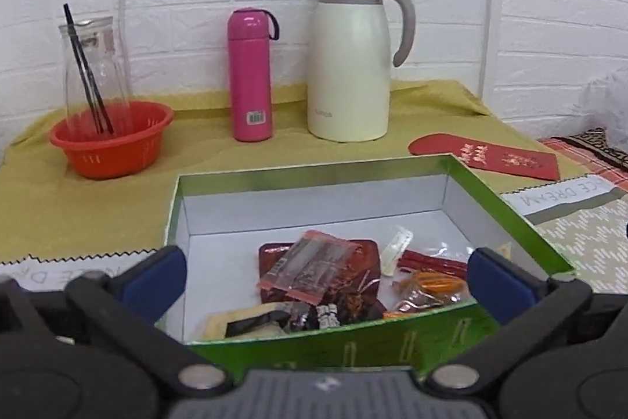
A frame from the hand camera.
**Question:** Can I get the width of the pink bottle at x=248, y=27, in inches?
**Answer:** About 2.4in.

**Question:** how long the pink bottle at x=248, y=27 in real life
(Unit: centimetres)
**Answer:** About 20.0cm.

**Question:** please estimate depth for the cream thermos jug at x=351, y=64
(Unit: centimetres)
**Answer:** About 62.6cm.

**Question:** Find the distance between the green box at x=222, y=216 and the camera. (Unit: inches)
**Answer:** About 16.1in.

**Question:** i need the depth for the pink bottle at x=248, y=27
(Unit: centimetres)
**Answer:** About 60.3cm.

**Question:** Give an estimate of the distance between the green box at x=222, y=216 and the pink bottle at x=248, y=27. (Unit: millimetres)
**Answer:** About 309mm.

